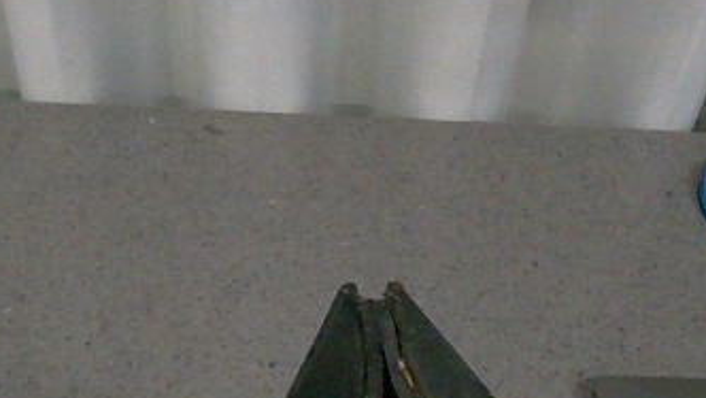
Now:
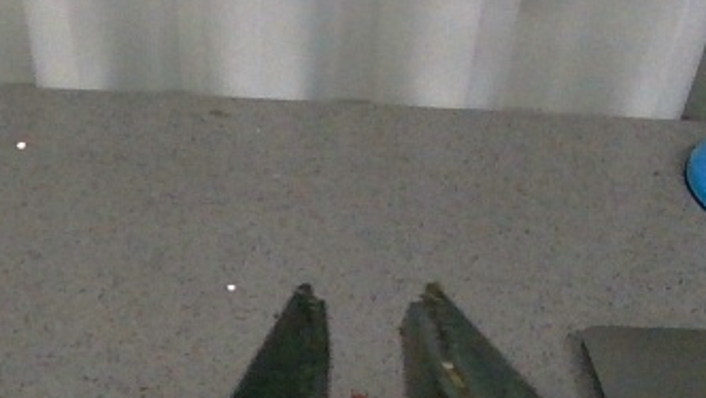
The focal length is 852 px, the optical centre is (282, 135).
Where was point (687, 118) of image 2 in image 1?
[700, 128]
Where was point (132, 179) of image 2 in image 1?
[121, 206]
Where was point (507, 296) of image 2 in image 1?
[514, 339]
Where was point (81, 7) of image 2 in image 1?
[66, 19]
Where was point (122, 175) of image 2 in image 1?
[110, 202]
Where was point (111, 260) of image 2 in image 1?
[99, 301]
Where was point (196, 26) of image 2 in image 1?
[187, 37]
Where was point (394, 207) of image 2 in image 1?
[395, 236]
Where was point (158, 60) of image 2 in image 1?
[147, 71]
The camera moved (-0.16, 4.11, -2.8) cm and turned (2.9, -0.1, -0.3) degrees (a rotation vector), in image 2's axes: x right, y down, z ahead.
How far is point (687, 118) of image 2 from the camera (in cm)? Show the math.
In image 1: (700, 128)
Lens distortion: small
With the camera's turn undone = (700, 128) rotated by (-2.9, 0.1, 0.3) degrees = (702, 173)
Shift in y = 173 − 118 = 55 px
Pixels from centre = 173 − 135 = 38 px
Depth = (focal length × move down − pixels from centre × move ahead) ÷ shift = (852 × 4.11 − 38 × (-2.8)) ÷ 55 = (3501.72 − (-106.4)) ÷ 55 = 3608.12 ÷ 55 = 65.6 cm
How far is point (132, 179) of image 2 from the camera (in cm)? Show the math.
In image 1: (121, 206)
Lens distortion: small
With the camera's turn undone = (121, 206) rotated by (-2.9, 0.1, 0.3) degrees = (121, 249)
Shift in y = 249 − 179 = 70 px
Pixels from centre = 249 − 135 = 114 px
Depth = (focal length × move down − pixels from centre × move ahead) ÷ shift = (852 × 4.11 − 114 × (-2.8)) ÷ 70 = (3501.72 − (-319.2)) ÷ 70 = 3820.92 ÷ 70 = 54.6 cm
